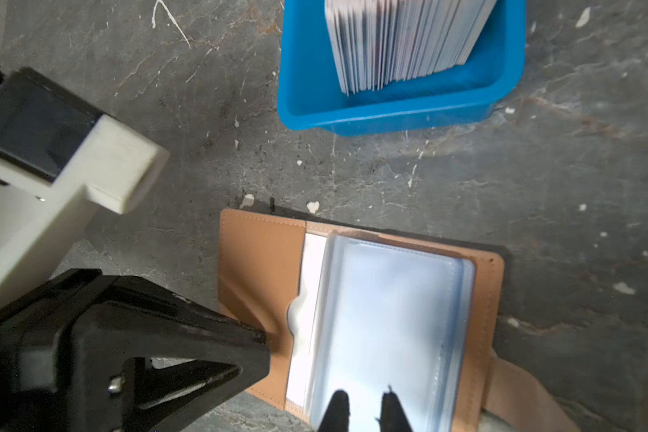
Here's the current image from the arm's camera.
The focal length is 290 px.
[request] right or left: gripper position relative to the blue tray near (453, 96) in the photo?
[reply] left
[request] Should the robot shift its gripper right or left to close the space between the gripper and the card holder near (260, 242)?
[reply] left
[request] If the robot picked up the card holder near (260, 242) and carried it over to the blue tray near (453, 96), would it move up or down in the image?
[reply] up
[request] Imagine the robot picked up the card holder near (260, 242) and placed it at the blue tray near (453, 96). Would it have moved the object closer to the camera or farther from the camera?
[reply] closer
